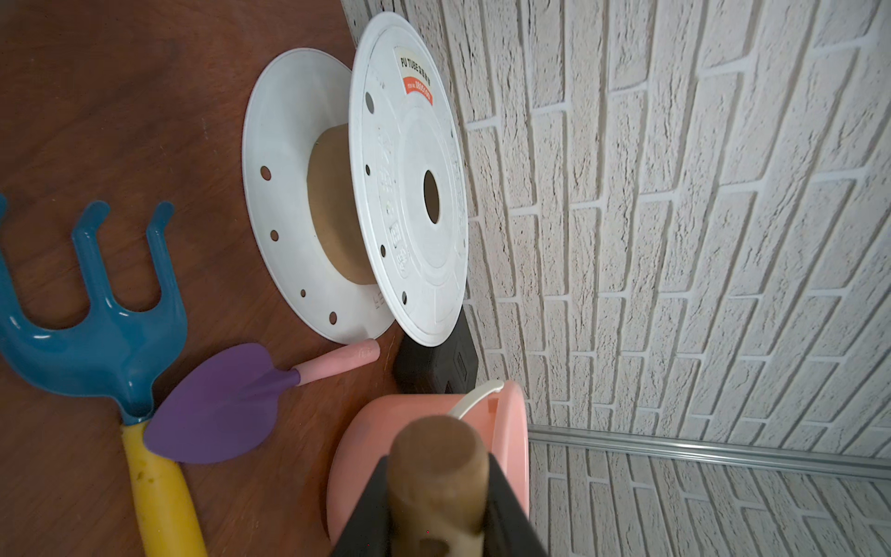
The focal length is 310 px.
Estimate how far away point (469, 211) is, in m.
0.514
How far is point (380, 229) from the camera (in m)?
0.233
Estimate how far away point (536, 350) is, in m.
0.660
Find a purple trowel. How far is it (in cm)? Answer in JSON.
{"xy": [215, 418], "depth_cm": 20.3}
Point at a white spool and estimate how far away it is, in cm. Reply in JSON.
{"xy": [304, 97], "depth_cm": 29.5}
